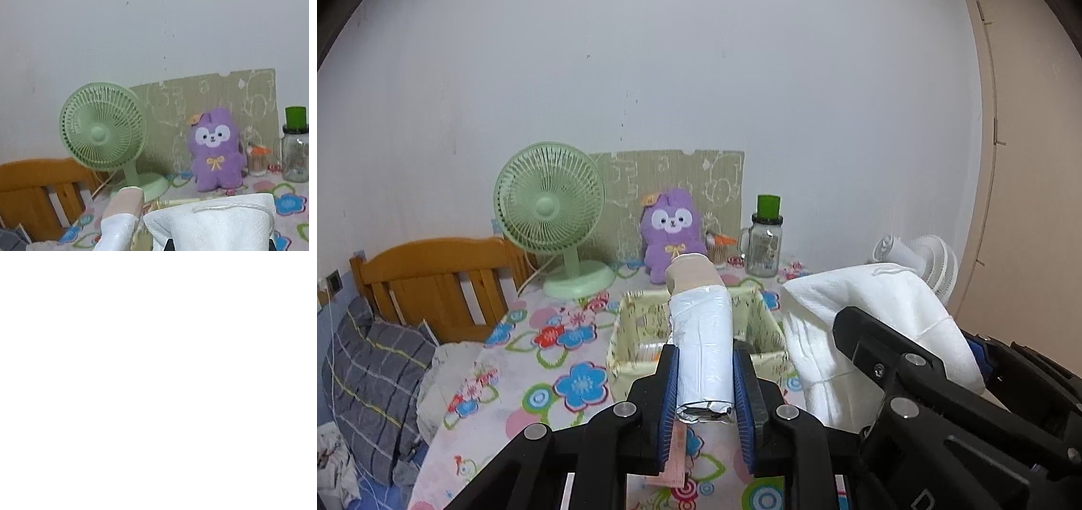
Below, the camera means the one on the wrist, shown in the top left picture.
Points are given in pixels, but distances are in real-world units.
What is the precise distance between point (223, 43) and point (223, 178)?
37.1cm

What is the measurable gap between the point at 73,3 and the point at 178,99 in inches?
19.29

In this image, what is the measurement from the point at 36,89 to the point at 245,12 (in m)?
0.729

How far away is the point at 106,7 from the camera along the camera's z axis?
2.504ft

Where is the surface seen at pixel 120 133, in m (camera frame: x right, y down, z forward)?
(-0.078, 0.016, 0.597)

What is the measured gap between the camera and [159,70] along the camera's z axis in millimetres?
767

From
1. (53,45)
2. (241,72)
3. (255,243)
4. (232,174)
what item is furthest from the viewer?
(53,45)

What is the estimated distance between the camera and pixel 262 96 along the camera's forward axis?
0.700 metres

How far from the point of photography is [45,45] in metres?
0.848

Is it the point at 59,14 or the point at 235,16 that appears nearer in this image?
the point at 235,16

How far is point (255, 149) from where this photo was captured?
65.4 centimetres

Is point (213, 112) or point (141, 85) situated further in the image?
point (141, 85)

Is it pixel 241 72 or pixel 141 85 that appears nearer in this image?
pixel 241 72

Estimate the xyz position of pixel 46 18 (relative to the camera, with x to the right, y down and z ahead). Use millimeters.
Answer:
(-395, -384, 826)

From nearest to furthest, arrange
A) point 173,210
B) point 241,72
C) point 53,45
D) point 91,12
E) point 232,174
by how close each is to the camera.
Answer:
1. point 173,210
2. point 232,174
3. point 241,72
4. point 91,12
5. point 53,45

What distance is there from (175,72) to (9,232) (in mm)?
947

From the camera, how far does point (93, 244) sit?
535mm

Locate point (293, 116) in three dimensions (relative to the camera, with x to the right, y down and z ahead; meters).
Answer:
(0.323, -0.031, 0.563)

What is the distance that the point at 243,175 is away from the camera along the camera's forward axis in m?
0.689

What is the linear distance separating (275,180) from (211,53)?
0.391 m

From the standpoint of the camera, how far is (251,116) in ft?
2.365

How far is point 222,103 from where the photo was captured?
2.422 feet

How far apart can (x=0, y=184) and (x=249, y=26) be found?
1140mm
